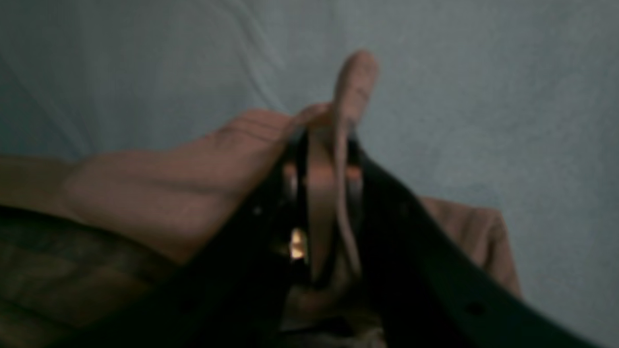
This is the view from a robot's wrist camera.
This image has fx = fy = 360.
Find the depth of the spot at (567, 265). Answer in mm. Leave out the unit. 159
Which is closer: the spot at (331, 203), the spot at (517, 114)? spot at (331, 203)
Looking at this photo, is the spot at (226, 89) or the spot at (24, 47) farther from where the picture was taken? spot at (24, 47)
what depth is the spot at (356, 25) at
Answer in mm. Leave out the unit. 200
Can you tell how far the spot at (204, 86) is from the camera? Answer in mm. Leave out the unit. 233
How far is the spot at (331, 203) to the spot at (204, 86)? Answer in mm. Leave out the unit. 167
What's the as-the-crow-flies distance from the spot at (226, 89) to the spot at (517, 114)? Answer in mm. Leave out the unit. 165
Not the pixel distance, the real one: how far is the spot at (24, 47) from the spot at (567, 265)? Answer in mm. Leave out the unit. 397
